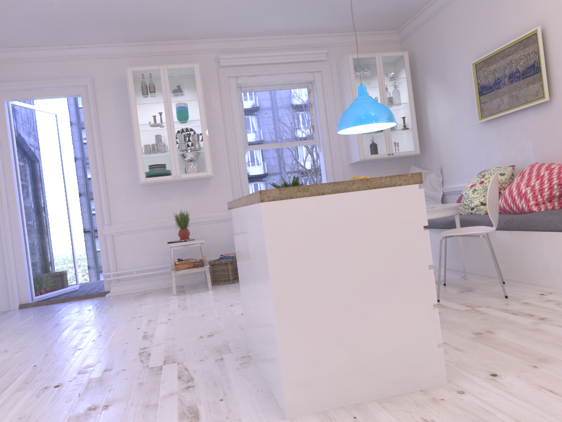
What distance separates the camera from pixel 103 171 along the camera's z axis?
568 cm

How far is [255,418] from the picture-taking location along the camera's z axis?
182 cm

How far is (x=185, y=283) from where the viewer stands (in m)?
5.82

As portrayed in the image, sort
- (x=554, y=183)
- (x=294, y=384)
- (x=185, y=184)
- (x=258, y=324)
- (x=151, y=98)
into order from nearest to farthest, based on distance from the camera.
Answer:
(x=294, y=384), (x=258, y=324), (x=554, y=183), (x=151, y=98), (x=185, y=184)

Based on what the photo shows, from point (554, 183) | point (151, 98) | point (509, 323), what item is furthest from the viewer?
point (151, 98)

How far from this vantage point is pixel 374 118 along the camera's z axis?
14.1 ft

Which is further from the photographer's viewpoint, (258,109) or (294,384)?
(258,109)

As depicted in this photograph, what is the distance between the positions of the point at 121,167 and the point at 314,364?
4.57m

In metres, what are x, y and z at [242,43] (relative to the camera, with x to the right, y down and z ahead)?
(-0.48, -2.09, 6.08)

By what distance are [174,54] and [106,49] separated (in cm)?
79

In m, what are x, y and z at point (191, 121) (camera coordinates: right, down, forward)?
(-1.02, -1.02, 5.56)

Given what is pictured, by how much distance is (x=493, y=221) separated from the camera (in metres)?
3.34

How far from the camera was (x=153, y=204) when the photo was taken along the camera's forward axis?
5.83 metres

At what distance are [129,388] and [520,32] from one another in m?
4.31

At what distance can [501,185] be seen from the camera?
4490mm

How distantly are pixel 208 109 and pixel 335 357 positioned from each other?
4671 mm

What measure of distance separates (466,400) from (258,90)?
513cm

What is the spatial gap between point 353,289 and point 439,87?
4584 mm

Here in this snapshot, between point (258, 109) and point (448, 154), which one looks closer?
point (448, 154)

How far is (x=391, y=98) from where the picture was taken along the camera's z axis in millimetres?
6080

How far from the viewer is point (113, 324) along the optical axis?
395 centimetres

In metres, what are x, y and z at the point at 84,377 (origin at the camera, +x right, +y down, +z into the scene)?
(-1.05, 0.89, 2.60)

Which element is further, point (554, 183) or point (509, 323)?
point (554, 183)
